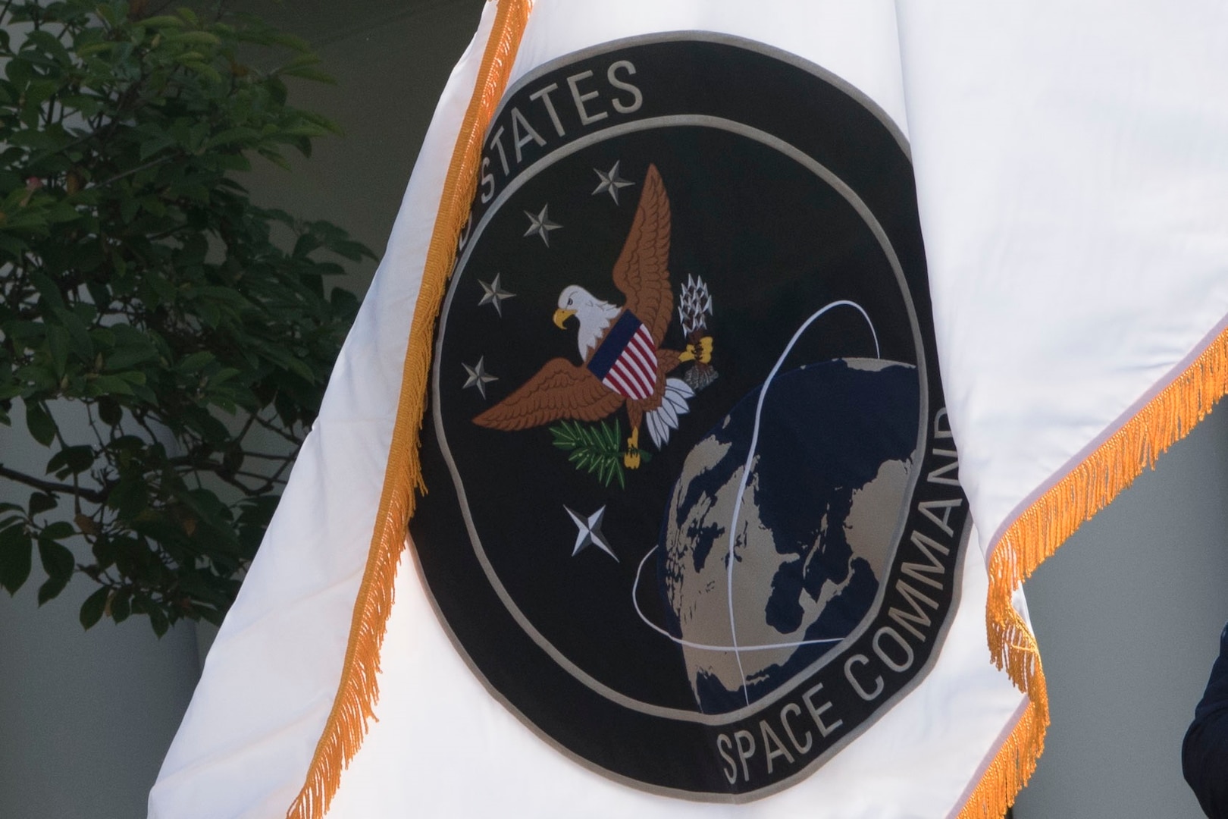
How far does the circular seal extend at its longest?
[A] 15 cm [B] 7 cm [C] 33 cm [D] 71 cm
[D]
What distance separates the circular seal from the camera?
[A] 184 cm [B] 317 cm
[A]
